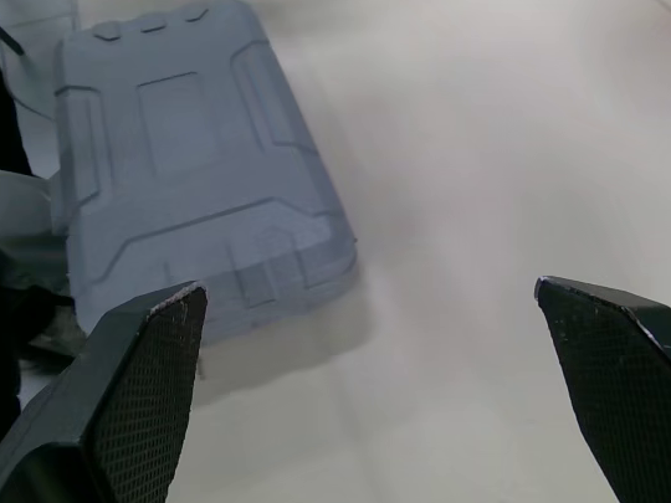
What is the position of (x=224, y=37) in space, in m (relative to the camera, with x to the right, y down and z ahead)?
(-0.062, -0.118, 0.268)

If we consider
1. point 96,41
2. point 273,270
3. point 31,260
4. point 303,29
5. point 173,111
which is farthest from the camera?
point 31,260

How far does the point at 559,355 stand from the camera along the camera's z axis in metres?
0.094

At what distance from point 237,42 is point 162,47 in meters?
0.043

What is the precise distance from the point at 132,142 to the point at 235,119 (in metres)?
0.051

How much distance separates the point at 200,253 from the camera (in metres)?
0.200

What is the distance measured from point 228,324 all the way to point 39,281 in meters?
0.251

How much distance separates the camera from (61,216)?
218 millimetres

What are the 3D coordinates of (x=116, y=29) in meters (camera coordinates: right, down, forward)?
(-0.127, -0.128, 0.278)

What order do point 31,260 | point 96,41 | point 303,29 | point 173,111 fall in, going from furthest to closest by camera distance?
point 31,260, point 303,29, point 96,41, point 173,111

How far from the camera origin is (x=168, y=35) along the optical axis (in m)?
0.273

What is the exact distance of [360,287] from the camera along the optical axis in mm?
226

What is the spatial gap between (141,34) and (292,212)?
0.514ft

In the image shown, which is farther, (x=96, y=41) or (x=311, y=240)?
(x=96, y=41)

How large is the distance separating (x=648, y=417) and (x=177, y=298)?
7.4cm

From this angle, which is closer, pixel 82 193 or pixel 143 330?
pixel 143 330

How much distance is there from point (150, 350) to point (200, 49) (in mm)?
236

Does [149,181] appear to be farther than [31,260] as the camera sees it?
No

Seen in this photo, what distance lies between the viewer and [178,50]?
26.6cm

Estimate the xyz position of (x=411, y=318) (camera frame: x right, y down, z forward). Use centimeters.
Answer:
(3.5, 3.1, 22.2)

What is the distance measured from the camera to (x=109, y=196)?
0.707 feet

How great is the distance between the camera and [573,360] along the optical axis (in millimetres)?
88

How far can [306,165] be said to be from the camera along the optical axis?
221mm
